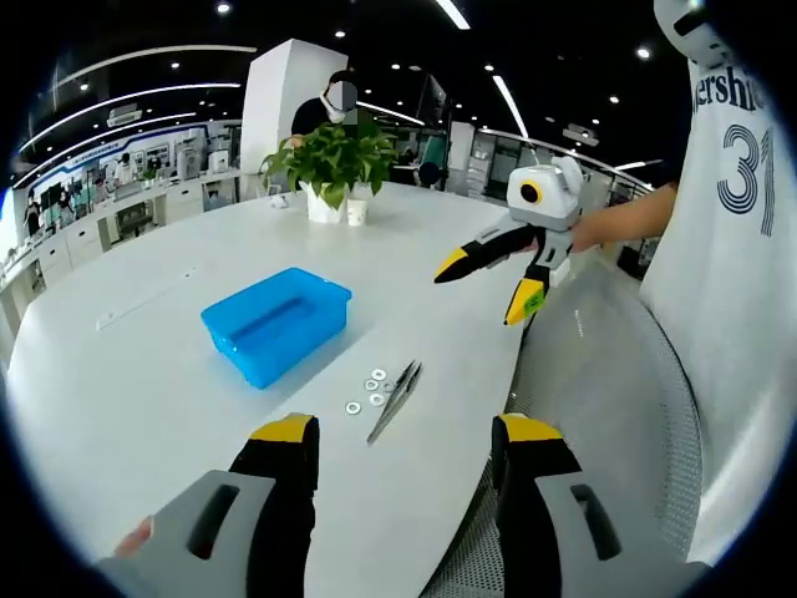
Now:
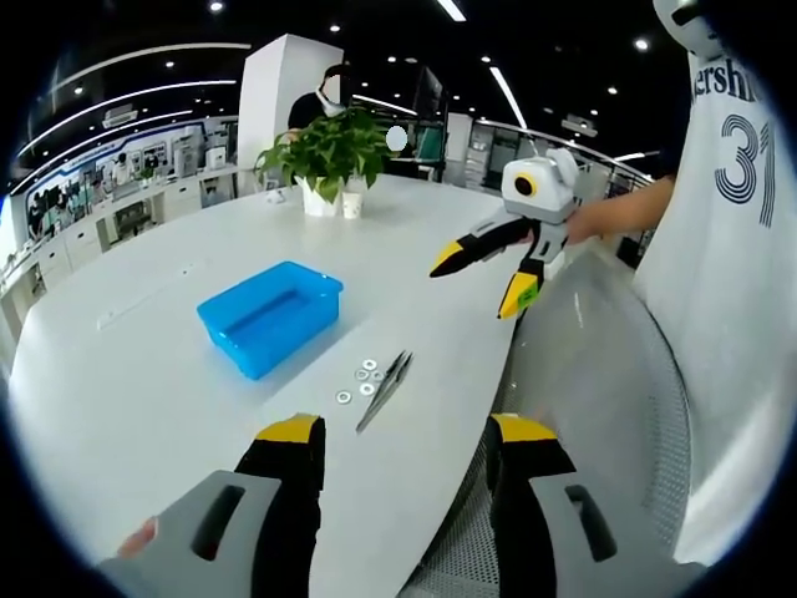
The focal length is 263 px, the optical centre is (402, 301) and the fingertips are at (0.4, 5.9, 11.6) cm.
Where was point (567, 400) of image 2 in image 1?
[576, 411]
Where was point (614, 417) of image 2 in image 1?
[623, 426]
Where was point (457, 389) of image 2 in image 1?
[466, 399]
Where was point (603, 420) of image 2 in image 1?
[612, 429]
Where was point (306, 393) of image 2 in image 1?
[314, 402]
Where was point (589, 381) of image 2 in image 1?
[598, 391]
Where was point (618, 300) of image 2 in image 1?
[624, 308]
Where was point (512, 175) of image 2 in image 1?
[518, 182]
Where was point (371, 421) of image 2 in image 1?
[382, 432]
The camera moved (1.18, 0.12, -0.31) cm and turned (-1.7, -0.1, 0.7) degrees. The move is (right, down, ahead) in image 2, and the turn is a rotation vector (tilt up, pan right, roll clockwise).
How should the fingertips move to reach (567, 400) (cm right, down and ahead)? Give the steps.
In image 1: (576, 411)
Lens distortion: too large to triangulate
Estimated depth ≈ 22.5 cm
Right of the camera ≈ 17.5 cm
Down from the camera ≈ 10.5 cm
From the fingertips = (right, down, depth) − fingertips = (17.5, 10.5, 22.5) − (0.4, 5.9, 11.6) = (17.1, 4.6, 10.9) cm
Between the fingers? no
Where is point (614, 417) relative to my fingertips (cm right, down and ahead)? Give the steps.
In image 1: (623, 426)
Lens distortion: too large to triangulate
Estimated depth ≈ 16.7 cm
Right of the camera ≈ 19.9 cm
Down from the camera ≈ 10.9 cm
From the fingertips = (right, down, depth) − fingertips = (19.9, 10.9, 16.7) − (0.4, 5.9, 11.6) = (19.5, 5.0, 5.1) cm
Between the fingers? no
